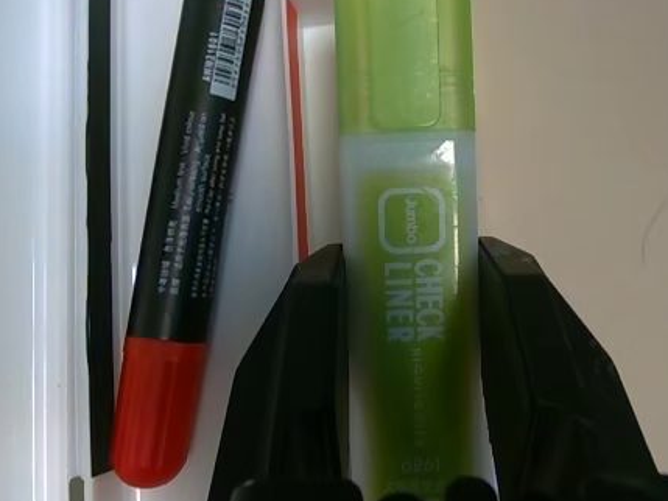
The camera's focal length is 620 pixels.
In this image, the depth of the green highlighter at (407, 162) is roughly 10.8 centimeters.
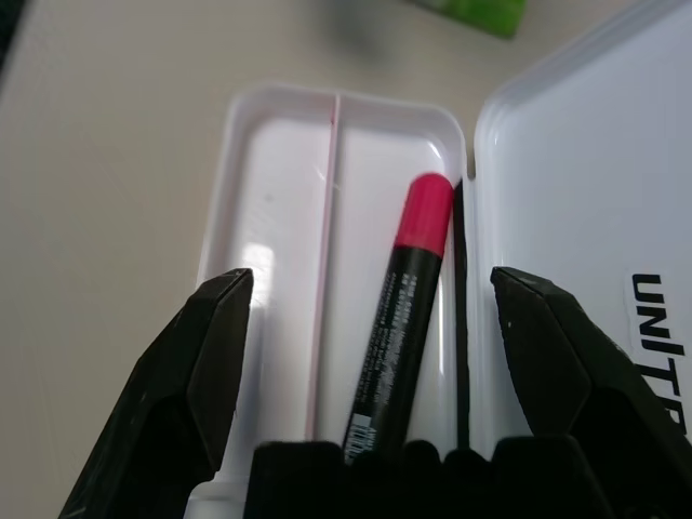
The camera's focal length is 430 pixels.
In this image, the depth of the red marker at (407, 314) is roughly 13.6 centimeters.
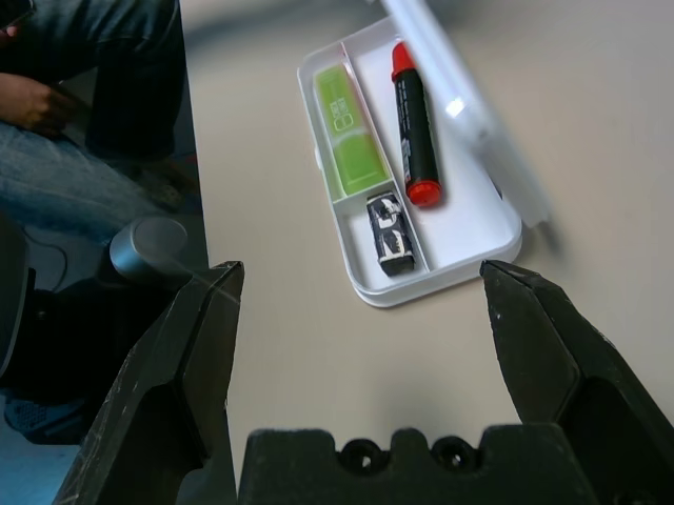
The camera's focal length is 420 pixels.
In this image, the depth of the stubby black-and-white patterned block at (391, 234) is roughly 21.1 centimeters.
